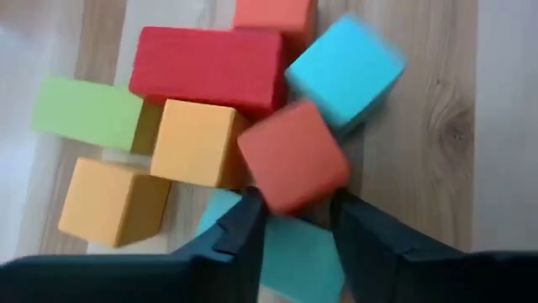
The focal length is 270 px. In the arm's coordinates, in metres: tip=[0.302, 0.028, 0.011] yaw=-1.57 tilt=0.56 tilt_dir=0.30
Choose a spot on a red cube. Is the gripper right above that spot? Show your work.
Red cube: pixel (294, 157)
Spot straight below the gripper: (296, 201)
Error right in the image ≈ 0.002 m
Error up in the image ≈ 0.013 m
Image right, in the arm's axes = (cos(yaw), sin(yaw)) = (cos(-1.57), sin(-1.57)) = (0.001, -1.000)
Image up, in the arm's axes = (-sin(yaw), cos(yaw)) = (1.000, 0.001)
Move = error right * image right + error up * image up = 0.002 * (0.001, -1.000) + 0.013 * (1.000, 0.001) = (0.013, -0.002) m
New position = tip + move = (0.302, 0.028) + (0.013, -0.002) = (0.315, 0.026) m
Distance to move = sqrt(0.013^2 + (-0.002)^2) = 0.013 m
Lined up (within 0.02 m)? 0.013 < 0.02, so yes
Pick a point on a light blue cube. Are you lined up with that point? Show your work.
Light blue cube: pixel (346, 71)
Spot straight below the gripper: (296, 201)
Error right in the image ≈ 0.020 m
Error up in the image ≈ 0.041 m
Image right, in the arm's axes = (cos(yaw), sin(yaw)) = (cos(-1.57), sin(-1.57)) = (0.001, -1.000)
Image up, in the arm's axes = (-sin(yaw), cos(yaw)) = (1.000, 0.001)
Move = error right * image right + error up * image up = 0.020 * (0.001, -1.000) + 0.041 * (1.000, 0.001) = (0.041, -0.020) m
New position = tip + move = (0.302, 0.028) + (0.041, -0.020) = (0.343, 0.008) m
Distance to move = sqrt(0.041^2 + (-0.020)^2) = 0.046 m
Lined up (within 0.02 m)? 0.046 >= 0.02, so no
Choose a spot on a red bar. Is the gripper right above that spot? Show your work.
Red bar: pixel (210, 66)
Spot straight below the gripper: (296, 201)
Error right in the image ≈ -0.027 m
Error up in the image ≈ 0.046 m
Image right, in the arm's axes = (cos(yaw), sin(yaw)) = (cos(-1.57), sin(-1.57)) = (0.001, -1.000)
Image up, in the arm's axes = (-sin(yaw), cos(yaw)) = (1.000, 0.001)
Move = error right * image right + error up * image up = -0.027 * (0.001, -1.000) + 0.046 * (1.000, 0.001) = (0.046, 0.027) m
New position = tip + move = (0.302, 0.028) + (0.046, 0.027) = (0.348, 0.055) m
Distance to move = sqrt(0.046^2 + 0.027^2) = 0.053 m
Lined up (within 0.02 m)? 0.053 >= 0.02, so no
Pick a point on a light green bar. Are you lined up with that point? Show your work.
Light green bar: pixel (86, 113)
Spot straight below the gripper: (296, 201)
Error right in the image ≈ -0.086 m
Error up in the image ≈ 0.036 m
Image right, in the arm's axes = (cos(yaw), sin(yaw)) = (cos(-1.57), sin(-1.57)) = (0.001, -1.000)
Image up, in the arm's axes = (-sin(yaw), cos(yaw)) = (1.000, 0.001)
Move = error right * image right + error up * image up = -0.086 * (0.001, -1.000) + 0.036 * (1.000, 0.001) = (0.036, 0.086) m
New position = tip + move = (0.302, 0.028) + (0.036, 0.086) = (0.338, 0.114) m
Distance to move = sqrt(0.036^2 + 0.086^2) = 0.093 m
Lined up (within 0.02 m)? 0.093 >= 0.02, so no
